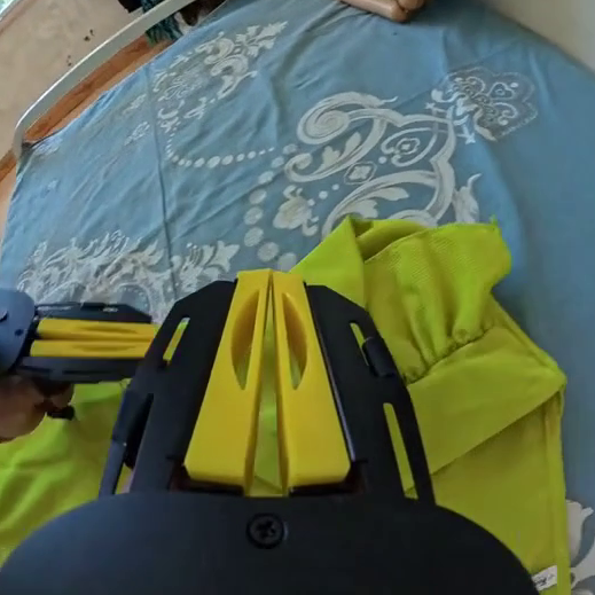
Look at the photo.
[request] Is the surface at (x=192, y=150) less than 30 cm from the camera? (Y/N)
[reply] N
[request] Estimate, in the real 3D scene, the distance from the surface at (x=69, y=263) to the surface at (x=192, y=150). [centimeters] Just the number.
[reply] 23.8
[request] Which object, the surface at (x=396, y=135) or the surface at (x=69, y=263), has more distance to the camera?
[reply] surface at (x=69, y=263)
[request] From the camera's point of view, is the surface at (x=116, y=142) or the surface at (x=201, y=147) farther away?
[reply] surface at (x=116, y=142)
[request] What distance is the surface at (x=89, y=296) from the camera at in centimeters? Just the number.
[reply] 34.7
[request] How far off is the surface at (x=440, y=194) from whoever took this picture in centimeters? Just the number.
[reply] 25.7
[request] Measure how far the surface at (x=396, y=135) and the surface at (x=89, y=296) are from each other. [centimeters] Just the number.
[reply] 39.7
